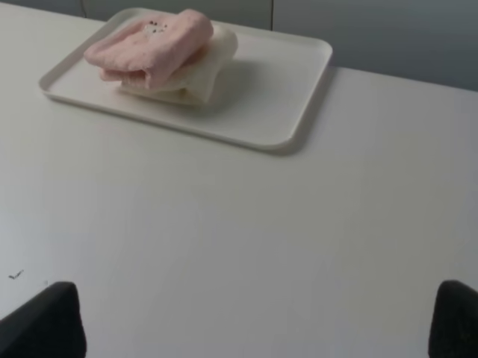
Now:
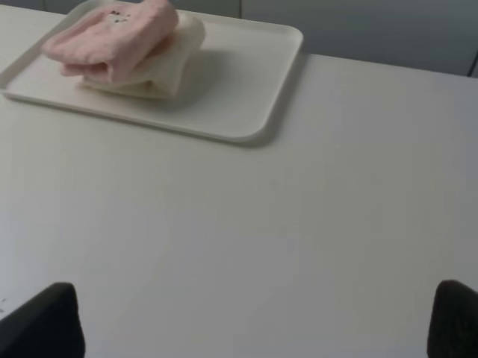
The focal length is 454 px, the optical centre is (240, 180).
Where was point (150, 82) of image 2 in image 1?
[184, 90]
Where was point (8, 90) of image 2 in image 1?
[50, 91]
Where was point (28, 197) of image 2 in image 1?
[67, 194]
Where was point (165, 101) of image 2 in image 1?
[197, 108]
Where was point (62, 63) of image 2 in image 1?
[102, 69]
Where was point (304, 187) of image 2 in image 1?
[329, 196]
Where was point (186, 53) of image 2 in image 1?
[219, 63]
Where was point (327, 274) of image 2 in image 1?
[349, 281]
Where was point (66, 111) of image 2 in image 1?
[104, 114]
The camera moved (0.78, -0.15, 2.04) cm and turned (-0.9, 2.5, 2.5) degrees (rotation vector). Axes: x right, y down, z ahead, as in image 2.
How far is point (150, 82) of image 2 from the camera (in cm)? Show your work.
Match in image 1: (184, 90)
Lens distortion: small
Without the rotation = (184, 90) rotated by (0.9, -2.5, -2.5) degrees = (159, 85)
Disparity in x = 159 - 150 = 9 px, too small to triangulate
Depth ≈ 57.5 cm
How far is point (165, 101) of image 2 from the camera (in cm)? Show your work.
Match in image 1: (197, 108)
Lens distortion: small
Without the rotation = (197, 108) rotated by (0.9, -2.5, -2.5) degrees = (173, 103)
Disparity in x = 173 - 165 = 8 px, too small to triangulate
Depth ≈ 59.0 cm
